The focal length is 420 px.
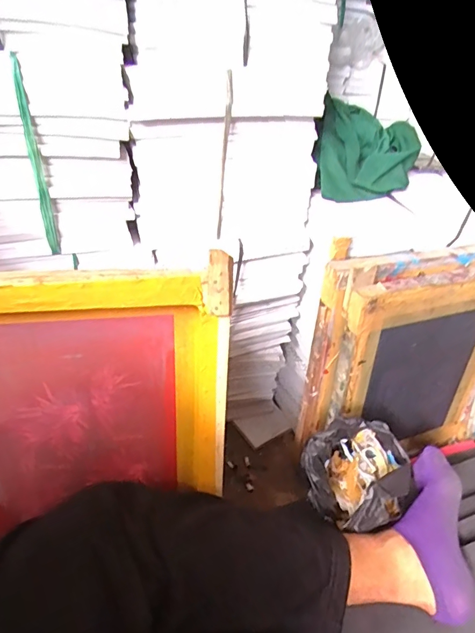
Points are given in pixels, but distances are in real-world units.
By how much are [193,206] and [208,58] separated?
0.202m

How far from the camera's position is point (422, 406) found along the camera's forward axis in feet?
2.840

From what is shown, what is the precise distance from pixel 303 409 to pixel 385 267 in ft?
0.996

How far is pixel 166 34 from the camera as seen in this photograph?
0.541 m

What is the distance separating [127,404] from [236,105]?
1.442 feet

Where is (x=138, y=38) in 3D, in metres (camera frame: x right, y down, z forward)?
(-0.124, -0.348, 0.530)

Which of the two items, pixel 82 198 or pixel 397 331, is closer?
pixel 82 198

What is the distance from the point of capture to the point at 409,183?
2.422 ft

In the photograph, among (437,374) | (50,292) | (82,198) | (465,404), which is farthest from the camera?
(465,404)

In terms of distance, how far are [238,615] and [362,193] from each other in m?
0.647

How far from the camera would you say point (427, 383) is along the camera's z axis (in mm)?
829

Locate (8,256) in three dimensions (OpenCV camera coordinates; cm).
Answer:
(-33.7, -8.8, 62.3)

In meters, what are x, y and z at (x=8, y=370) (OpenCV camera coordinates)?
(-0.271, 0.064, 0.499)

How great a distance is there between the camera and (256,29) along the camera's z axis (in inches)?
22.26

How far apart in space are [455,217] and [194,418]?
22.19 inches

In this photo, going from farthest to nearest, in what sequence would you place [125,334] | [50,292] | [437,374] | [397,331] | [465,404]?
[465,404] → [437,374] → [397,331] → [125,334] → [50,292]

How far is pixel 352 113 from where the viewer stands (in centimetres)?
75.2

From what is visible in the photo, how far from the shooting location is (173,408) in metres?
0.569

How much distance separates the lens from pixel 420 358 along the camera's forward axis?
2.526ft

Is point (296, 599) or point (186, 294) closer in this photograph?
point (186, 294)

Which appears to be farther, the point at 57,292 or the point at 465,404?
the point at 465,404

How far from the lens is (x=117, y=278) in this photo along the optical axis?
1.517 ft

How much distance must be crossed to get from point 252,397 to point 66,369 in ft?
1.641
